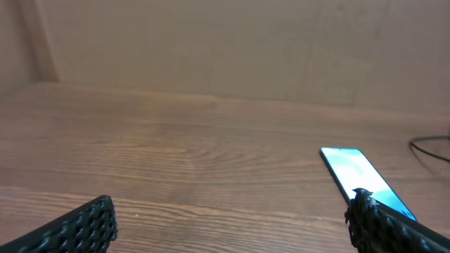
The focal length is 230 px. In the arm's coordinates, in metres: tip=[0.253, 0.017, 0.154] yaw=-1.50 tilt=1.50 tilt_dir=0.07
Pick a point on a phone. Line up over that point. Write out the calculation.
Phone: at (355, 174)
Going straight down, the gripper lands: below the image
Error right in the image ≈ 0.219 m
Error up in the image ≈ 0.208 m
Image right, in the arm's axes = (cos(yaw), sin(yaw)) = (cos(-1.50), sin(-1.50)) = (0.071, -0.997)
Image up, in the arm's axes = (-sin(yaw), cos(yaw)) = (0.997, 0.071)
Move = error right × image right + error up × image up = 0.219 × (0.071, -0.997) + 0.208 × (0.997, 0.071) = (0.223, -0.204) m
Target = tip + move = (0.253, 0.017) + (0.223, -0.204) = (0.476, -0.187) m
Distance to move = √(0.223² + (-0.204)²) = 0.302 m
Lined up before the move (within 0.02 m)? 0.302 ≥ 0.02, so no
